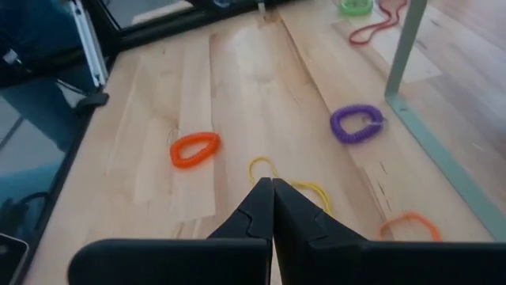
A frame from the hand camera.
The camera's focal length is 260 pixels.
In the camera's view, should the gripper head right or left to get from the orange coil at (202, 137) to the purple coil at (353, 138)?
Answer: right
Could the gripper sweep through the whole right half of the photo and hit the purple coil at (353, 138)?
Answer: yes
